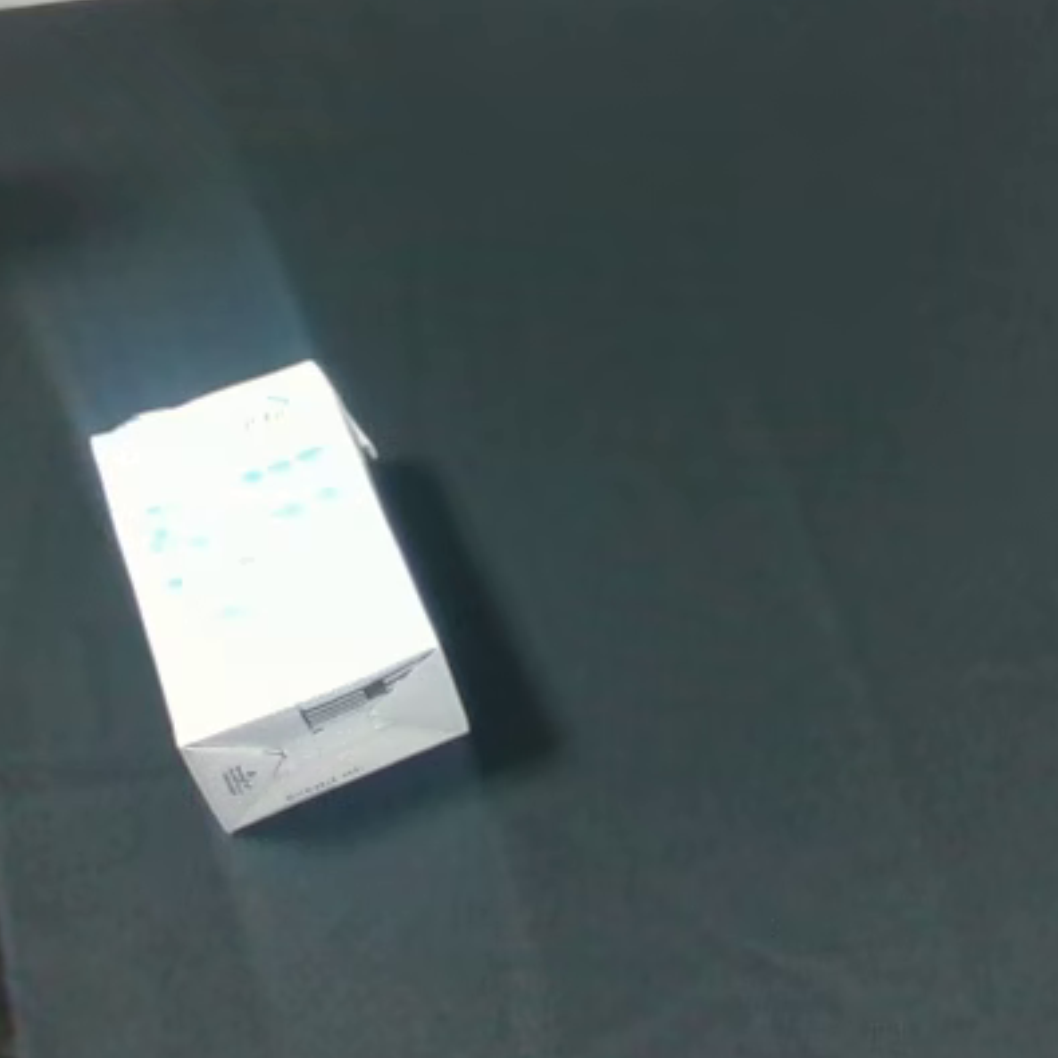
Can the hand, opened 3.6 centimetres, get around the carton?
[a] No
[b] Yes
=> [a] No
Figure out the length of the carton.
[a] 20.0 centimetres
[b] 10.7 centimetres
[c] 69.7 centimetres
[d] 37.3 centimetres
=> [b] 10.7 centimetres
